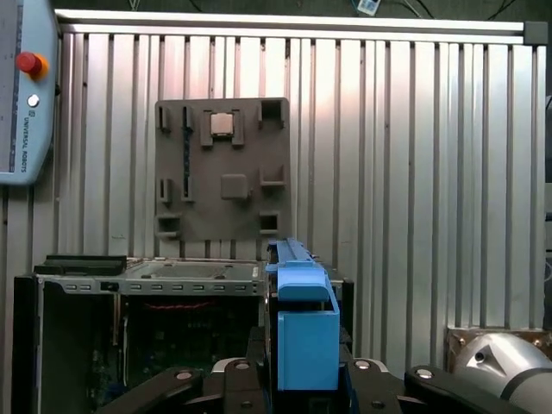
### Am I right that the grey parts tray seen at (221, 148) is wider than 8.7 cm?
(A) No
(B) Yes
(B) Yes

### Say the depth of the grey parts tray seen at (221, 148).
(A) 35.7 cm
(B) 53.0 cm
(B) 53.0 cm

